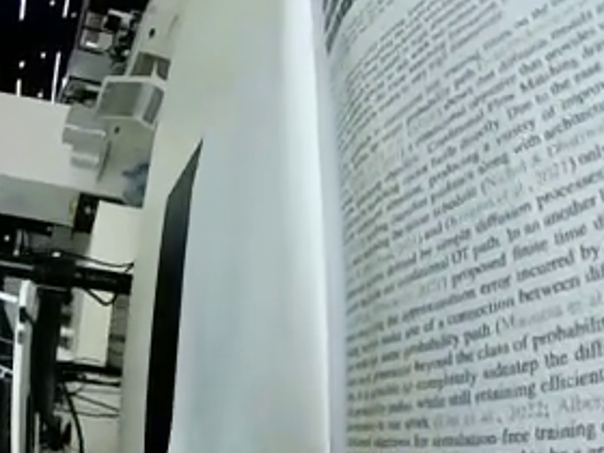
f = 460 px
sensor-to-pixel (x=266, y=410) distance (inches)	5.6
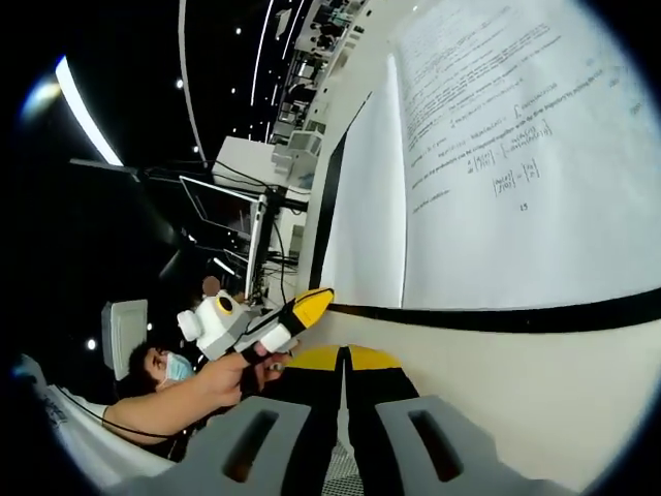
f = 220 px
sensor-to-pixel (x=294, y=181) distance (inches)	161.4
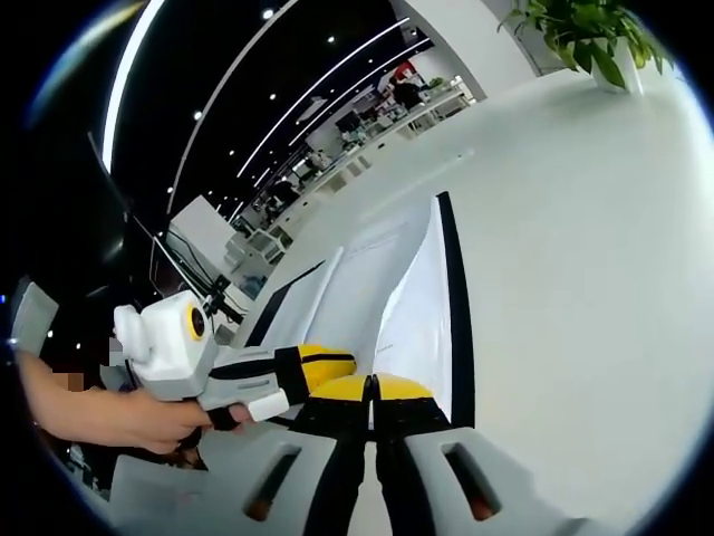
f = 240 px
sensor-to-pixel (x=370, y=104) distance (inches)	160.0
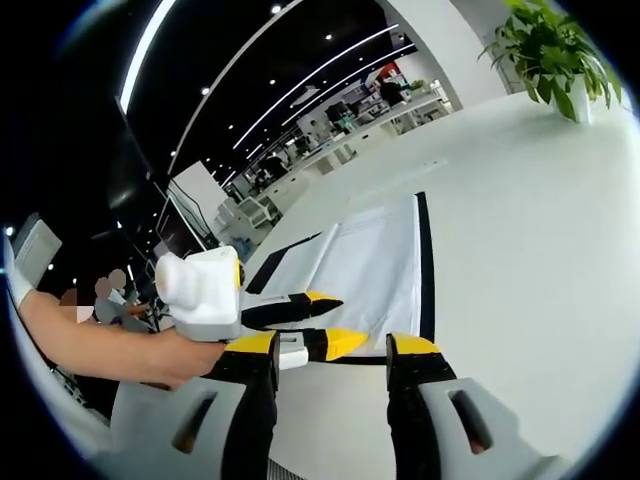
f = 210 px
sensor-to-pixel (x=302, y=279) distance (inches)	15.1
